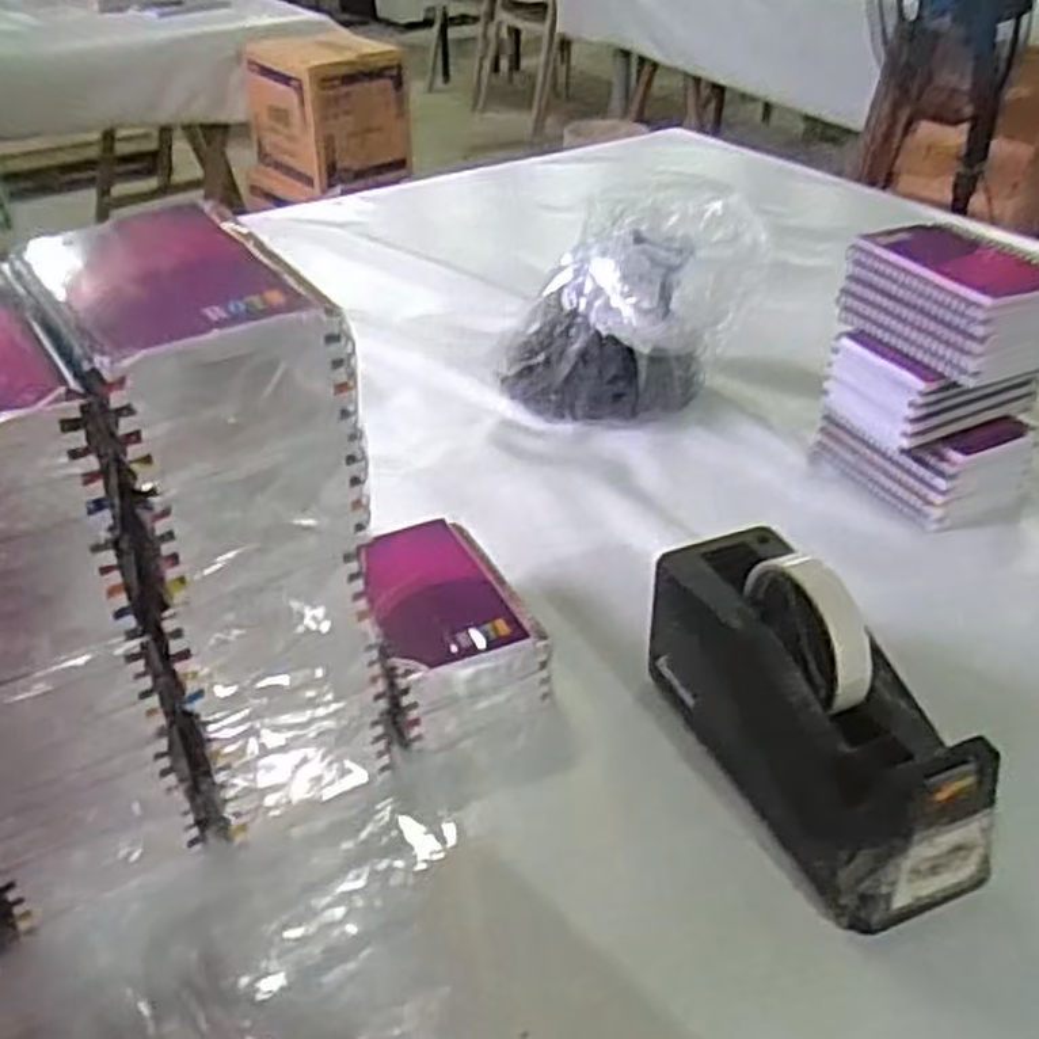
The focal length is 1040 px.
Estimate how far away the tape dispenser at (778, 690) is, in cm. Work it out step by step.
Opposite edges: (682, 546), (962, 895)
Actual size ≈ 23.0 cm
Size in the image = sqrt((962 - 682)^2 + (895 - 546)^2) = 447 px
Distance = focal length * actual size / size in the image = 1040 * 23.0 / 447 = 53.5 cm
